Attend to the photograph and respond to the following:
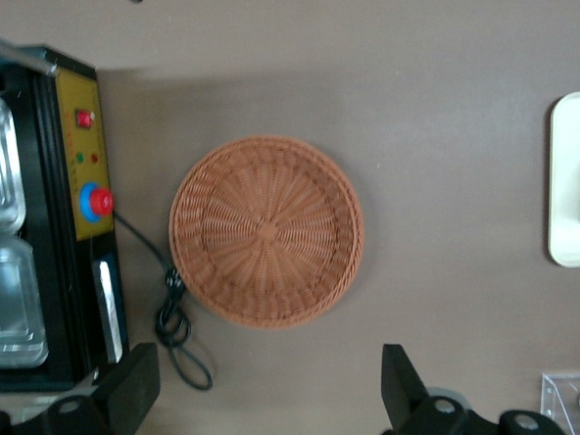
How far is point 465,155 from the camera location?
0.584 metres

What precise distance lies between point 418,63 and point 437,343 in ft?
1.479

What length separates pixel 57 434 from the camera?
0.094m

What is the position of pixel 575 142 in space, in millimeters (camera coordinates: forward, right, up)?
(565, 435, 114)

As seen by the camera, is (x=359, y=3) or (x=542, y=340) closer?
(x=359, y=3)

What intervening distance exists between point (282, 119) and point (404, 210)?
0.787 ft

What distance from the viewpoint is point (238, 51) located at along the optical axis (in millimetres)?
593

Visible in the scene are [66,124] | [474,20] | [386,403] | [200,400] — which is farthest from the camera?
[200,400]

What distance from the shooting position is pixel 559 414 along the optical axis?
619 millimetres

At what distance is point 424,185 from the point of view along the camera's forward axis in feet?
1.950

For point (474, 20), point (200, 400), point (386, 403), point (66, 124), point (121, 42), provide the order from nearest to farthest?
point (386, 403) → point (66, 124) → point (474, 20) → point (121, 42) → point (200, 400)

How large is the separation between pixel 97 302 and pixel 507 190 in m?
0.652

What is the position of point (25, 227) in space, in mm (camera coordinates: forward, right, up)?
(513, -351, -14)

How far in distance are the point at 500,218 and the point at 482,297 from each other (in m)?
0.131

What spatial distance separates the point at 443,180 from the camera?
0.591 metres

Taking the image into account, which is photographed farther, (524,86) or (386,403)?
(524,86)

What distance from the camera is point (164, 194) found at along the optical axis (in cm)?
62.8

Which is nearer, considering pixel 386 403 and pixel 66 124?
pixel 386 403

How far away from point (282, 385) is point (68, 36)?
66.7 centimetres

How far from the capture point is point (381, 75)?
0.580 meters

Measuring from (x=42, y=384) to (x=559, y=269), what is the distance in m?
0.794

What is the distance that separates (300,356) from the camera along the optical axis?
0.645 m

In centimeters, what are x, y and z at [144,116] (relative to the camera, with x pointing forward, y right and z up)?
(61.6, -23.1, 16.1)
